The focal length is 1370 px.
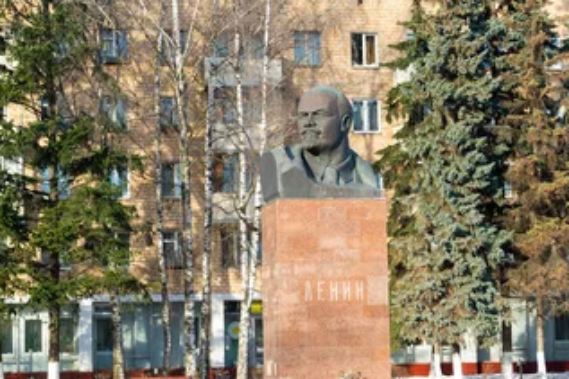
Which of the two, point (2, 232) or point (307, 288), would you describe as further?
point (2, 232)

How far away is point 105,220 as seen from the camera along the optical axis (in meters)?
36.9

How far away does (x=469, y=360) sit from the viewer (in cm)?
4989

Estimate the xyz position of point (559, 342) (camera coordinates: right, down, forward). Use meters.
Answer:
(10.38, 5.77, 51.61)

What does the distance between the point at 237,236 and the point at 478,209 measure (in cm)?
1118

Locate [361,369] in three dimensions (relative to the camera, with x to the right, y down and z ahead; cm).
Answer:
(129, 301, 2287)

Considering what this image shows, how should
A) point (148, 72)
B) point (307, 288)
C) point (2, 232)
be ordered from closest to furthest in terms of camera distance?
point (307, 288), point (2, 232), point (148, 72)

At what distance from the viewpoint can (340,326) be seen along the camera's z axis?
74.7 feet

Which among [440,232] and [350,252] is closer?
[350,252]

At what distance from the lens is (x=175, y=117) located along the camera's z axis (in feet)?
159

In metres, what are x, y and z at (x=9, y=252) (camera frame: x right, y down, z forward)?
(-7.48, 1.71, 37.19)

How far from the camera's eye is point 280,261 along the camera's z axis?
74.4 ft

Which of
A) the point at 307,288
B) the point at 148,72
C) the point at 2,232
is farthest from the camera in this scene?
the point at 148,72

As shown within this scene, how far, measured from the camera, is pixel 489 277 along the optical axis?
39.9 metres

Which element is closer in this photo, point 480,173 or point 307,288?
point 307,288

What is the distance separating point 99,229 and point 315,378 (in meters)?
16.2

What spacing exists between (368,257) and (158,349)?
28006 millimetres

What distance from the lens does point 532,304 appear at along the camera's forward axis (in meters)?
41.4

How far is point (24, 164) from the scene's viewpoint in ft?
126

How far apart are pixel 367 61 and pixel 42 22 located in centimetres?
1738

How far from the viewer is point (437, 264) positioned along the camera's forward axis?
39524 mm

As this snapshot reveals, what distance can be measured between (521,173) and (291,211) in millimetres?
19252

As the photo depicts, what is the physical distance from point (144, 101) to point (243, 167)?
7729mm
